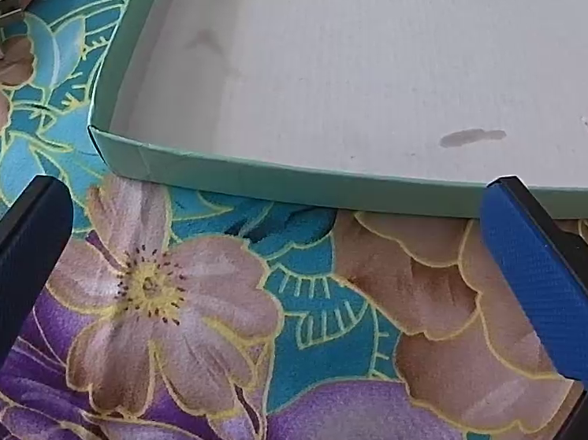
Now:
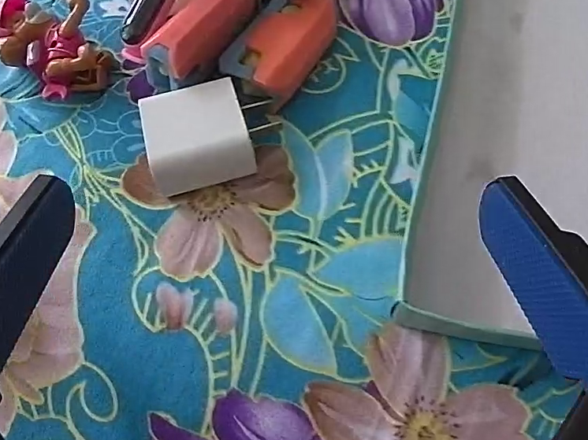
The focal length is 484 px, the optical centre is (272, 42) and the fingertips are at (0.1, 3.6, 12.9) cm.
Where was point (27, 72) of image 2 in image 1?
out of view
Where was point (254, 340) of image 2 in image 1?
out of view
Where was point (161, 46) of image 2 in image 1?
out of view
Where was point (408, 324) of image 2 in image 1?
[127, 175]
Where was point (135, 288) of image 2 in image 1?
out of view
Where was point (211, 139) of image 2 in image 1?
out of view
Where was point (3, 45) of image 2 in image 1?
out of view
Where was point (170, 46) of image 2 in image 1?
out of view
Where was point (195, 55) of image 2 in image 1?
out of view
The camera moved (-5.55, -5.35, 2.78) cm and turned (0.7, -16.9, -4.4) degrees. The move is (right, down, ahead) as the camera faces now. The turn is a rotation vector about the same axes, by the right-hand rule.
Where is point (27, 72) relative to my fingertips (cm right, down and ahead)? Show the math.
In image 1: out of view, so can't triangulate
Estimated depth ≈ 25.4 cm
Right of the camera ≈ -14.2 cm
Down from the camera ≈ 1.8 cm
Offset = (right, down, depth) − fingertips = (-14.2, 1.8, 25.4) − (0.1, 3.6, 12.9) = (-14.3, -1.8, 12.5) cm
Between the fingers? no
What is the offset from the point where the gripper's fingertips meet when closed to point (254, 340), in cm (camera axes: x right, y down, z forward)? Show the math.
In image 1: out of view, so can't triangulate
Estimated depth ≈ 15.1 cm
Right of the camera ≈ -0.7 cm
Down from the camera ≈ 10.8 cm
Offset = (right, down, depth) − fingertips = (-0.7, 10.8, 15.1) − (0.1, 3.6, 12.9) = (-0.8, 7.2, 2.2) cm
Between the fingers? no
